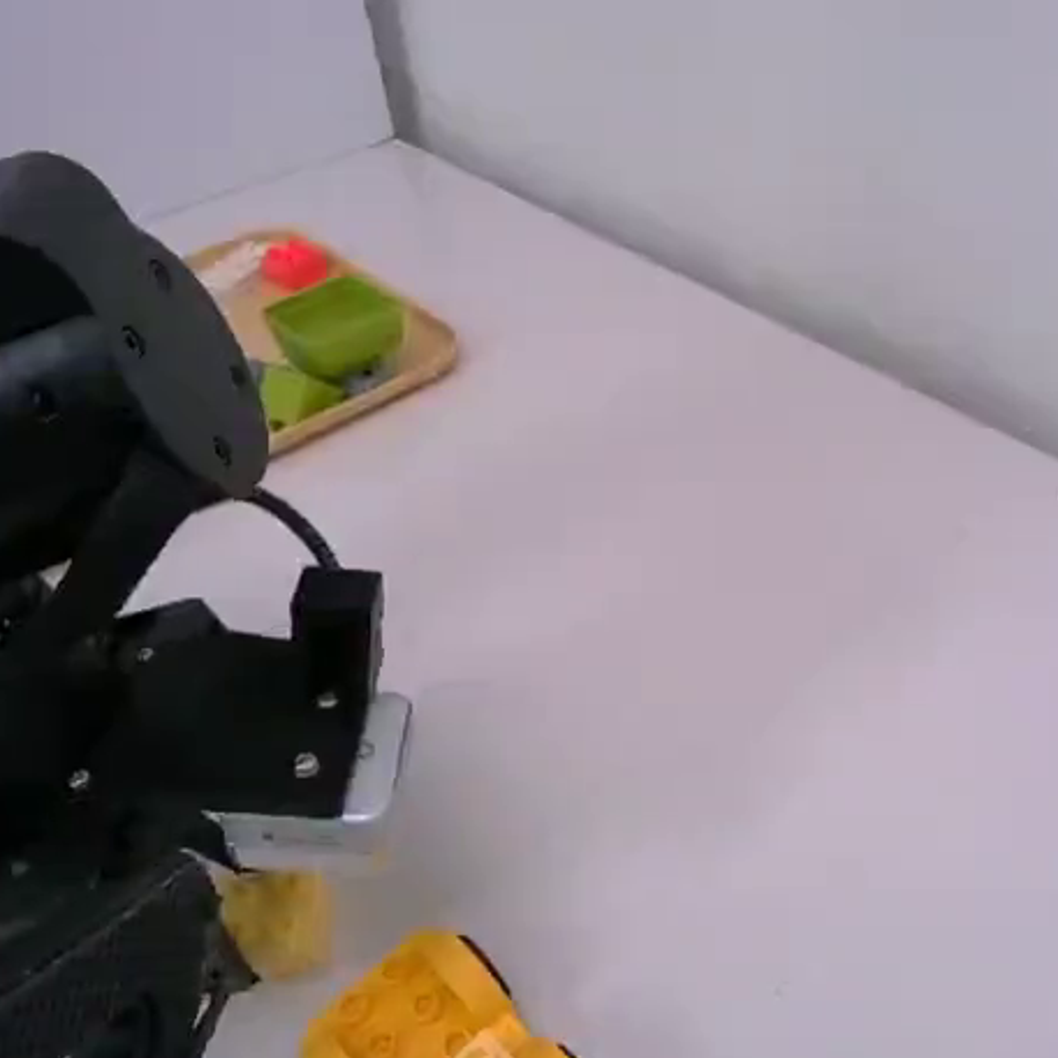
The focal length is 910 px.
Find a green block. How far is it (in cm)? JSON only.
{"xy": [295, 394], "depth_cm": 51.0}
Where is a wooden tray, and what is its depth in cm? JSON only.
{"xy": [427, 353], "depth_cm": 57.9}
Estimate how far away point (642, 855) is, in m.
0.33
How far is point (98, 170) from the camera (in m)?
0.72
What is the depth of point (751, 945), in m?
0.31
